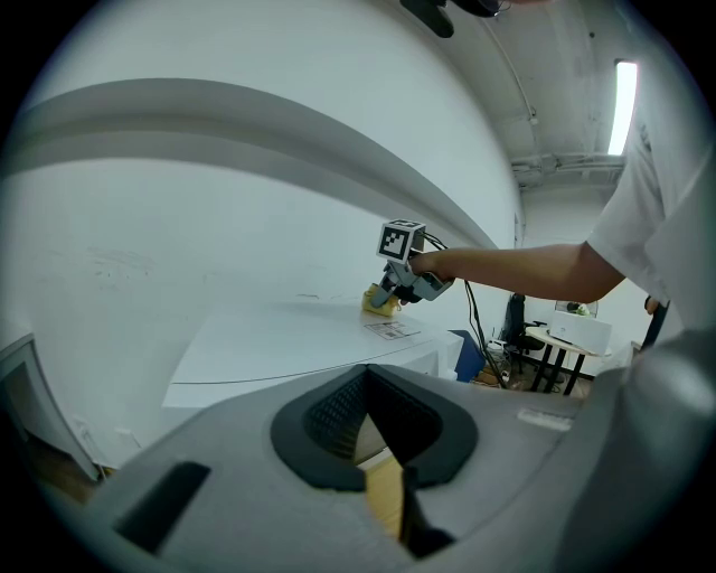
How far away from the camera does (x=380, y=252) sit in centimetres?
31.7

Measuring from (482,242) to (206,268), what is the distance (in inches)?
69.19

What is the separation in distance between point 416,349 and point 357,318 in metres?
0.144

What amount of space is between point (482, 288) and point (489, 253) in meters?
1.648

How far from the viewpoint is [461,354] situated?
883 millimetres

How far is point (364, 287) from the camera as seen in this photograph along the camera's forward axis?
2.217 ft

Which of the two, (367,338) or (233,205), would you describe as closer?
(367,338)

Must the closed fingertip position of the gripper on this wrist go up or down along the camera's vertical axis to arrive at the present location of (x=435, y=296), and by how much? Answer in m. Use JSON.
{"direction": "up", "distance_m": 0.033}

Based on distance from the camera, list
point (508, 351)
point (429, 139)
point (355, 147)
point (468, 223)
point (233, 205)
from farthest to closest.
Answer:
point (508, 351), point (468, 223), point (429, 139), point (355, 147), point (233, 205)

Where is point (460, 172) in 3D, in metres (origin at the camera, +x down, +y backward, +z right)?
(-0.616, -0.744, 0.540)

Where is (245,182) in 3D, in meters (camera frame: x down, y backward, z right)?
(-0.300, -0.392, -0.338)

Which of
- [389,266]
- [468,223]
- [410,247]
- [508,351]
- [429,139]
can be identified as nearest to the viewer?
[410,247]

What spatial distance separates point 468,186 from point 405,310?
816 millimetres

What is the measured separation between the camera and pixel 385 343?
247mm

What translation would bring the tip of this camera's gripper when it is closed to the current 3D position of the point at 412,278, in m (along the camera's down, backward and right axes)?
(-0.067, -0.191, 0.085)

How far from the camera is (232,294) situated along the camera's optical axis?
41.5cm

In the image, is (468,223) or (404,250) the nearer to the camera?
(404,250)

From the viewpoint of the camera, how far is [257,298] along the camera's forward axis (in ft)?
1.503

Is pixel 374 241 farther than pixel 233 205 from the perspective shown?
Yes

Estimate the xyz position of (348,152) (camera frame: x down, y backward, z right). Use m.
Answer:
(-0.469, -0.506, -0.045)

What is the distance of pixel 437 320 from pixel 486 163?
1325 mm

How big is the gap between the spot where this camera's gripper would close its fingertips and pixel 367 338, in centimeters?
14.2

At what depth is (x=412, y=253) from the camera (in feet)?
1.072

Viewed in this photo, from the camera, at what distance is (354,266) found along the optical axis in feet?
2.096

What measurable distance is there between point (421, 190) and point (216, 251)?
0.824 metres

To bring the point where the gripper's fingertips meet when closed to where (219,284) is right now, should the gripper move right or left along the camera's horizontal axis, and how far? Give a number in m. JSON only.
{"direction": "left", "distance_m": 0.404}

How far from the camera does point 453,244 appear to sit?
1076 mm
